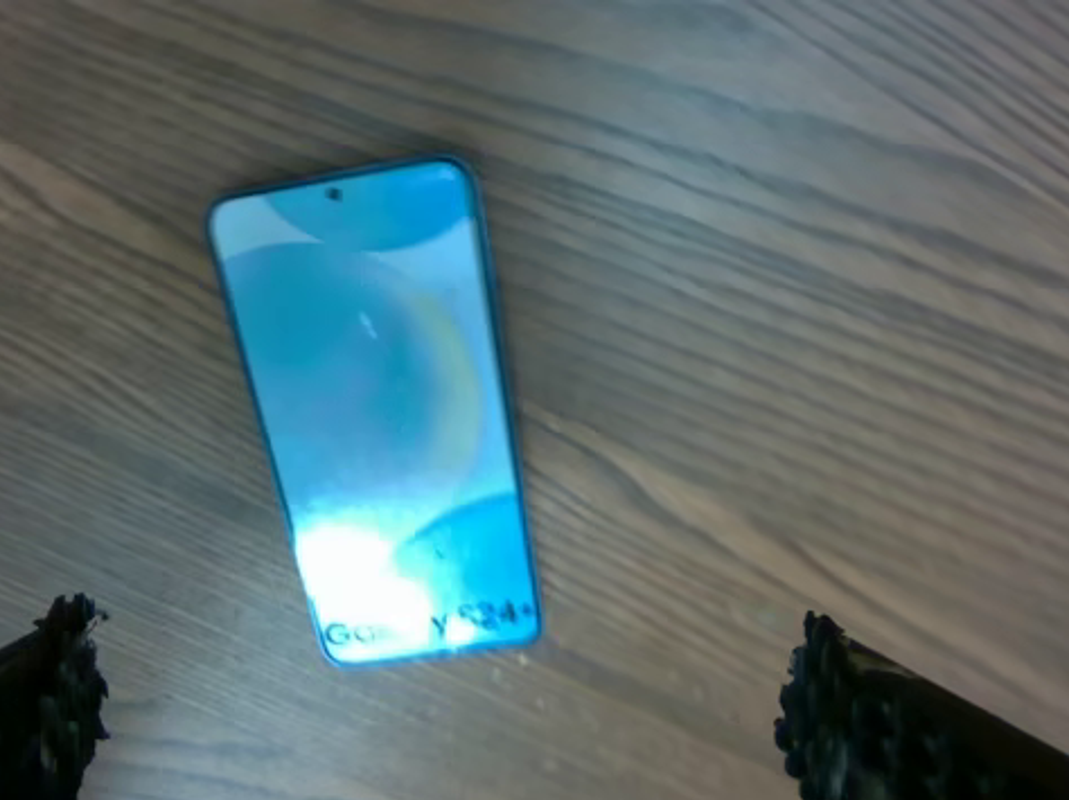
### How long do you think the phone at 352,258 is?
A) 154 mm
B) 262 mm
A

### From this photo, how wide is the phone at 352,258?
A) 74 mm
B) 43 mm
A

